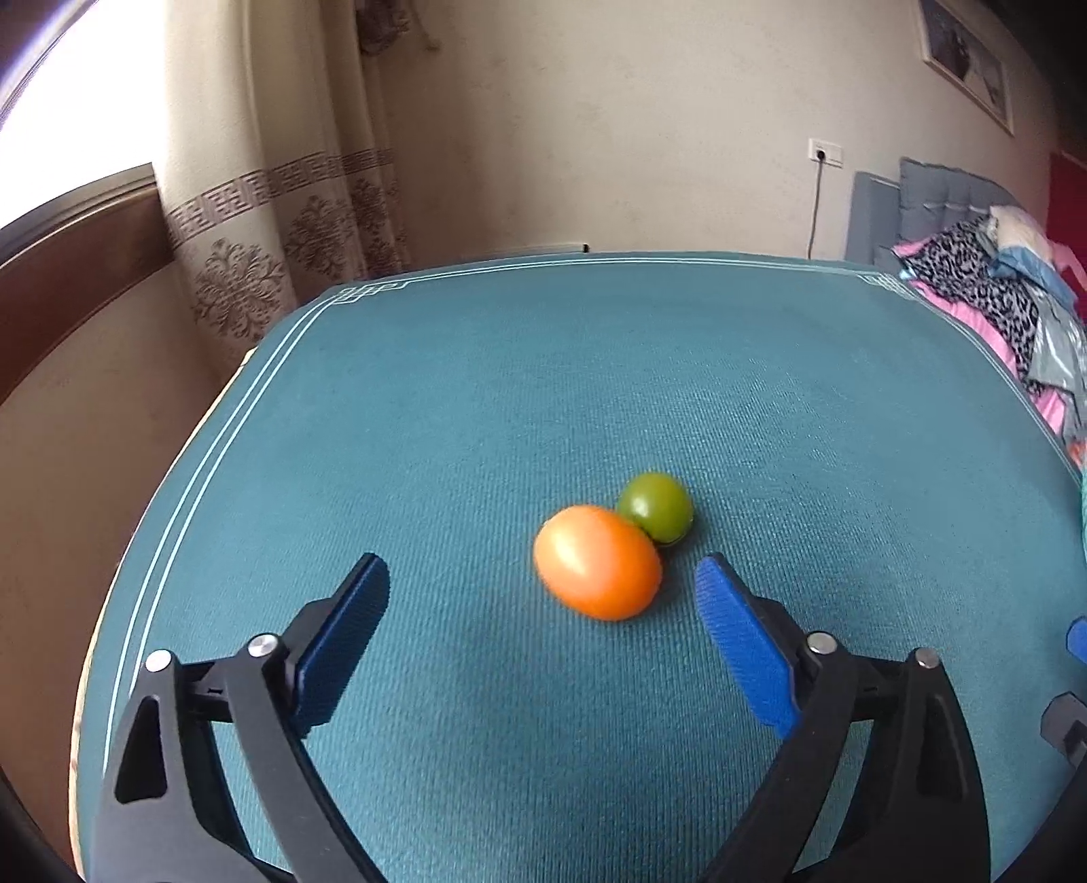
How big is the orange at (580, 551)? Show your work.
Physical size ~ 4.3 cm
Endpoints: (542, 525), (651, 600)
Size in pixels = sqrt((651 - 542)**2 + (600 - 525)**2) = 132 px
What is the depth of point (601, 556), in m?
0.122
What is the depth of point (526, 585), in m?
0.150
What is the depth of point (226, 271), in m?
0.377
